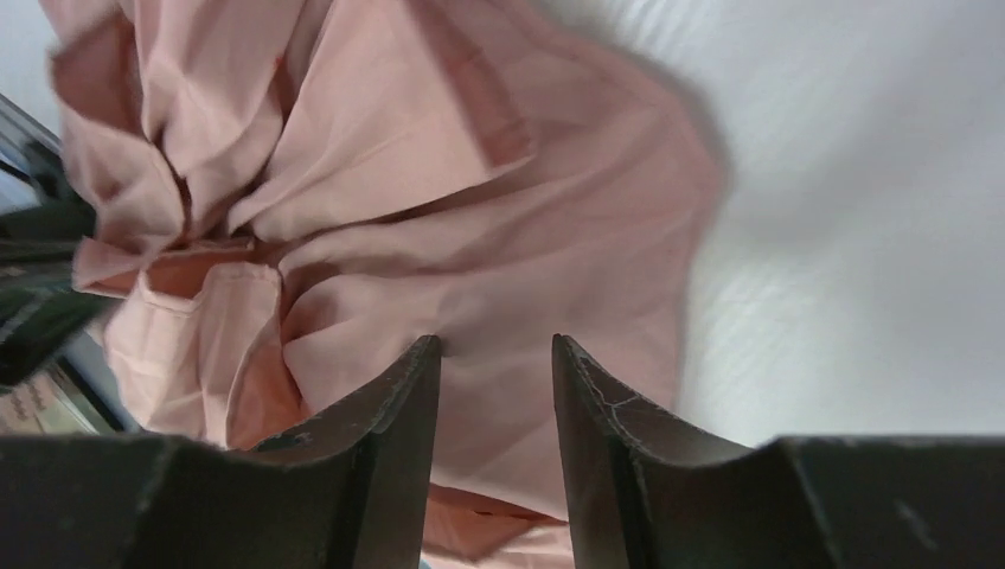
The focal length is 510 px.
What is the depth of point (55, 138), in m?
0.42
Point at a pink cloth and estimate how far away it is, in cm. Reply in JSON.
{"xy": [375, 172], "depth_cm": 16.4}
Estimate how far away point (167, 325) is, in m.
0.17
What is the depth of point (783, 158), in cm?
15.1
